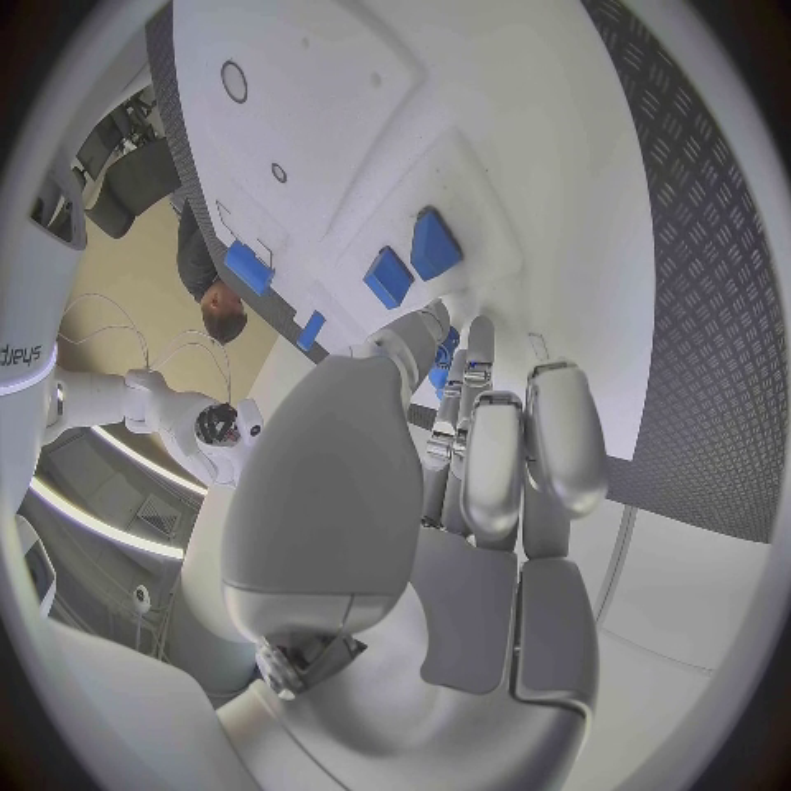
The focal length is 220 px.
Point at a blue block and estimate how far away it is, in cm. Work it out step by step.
Pixel: (388, 276)
Endpoints: (374, 261), (404, 296)
Span in the image = √((404 - 374)² + (296 - 261)²) = 46 px
Physical span ≈ 2.1 cm
Depth = focal length · physical span / span in the image = 220 · 2.1 / 46 = 10.0 cm
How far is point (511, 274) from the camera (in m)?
0.088
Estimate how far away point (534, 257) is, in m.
0.075
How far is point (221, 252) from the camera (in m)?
0.325
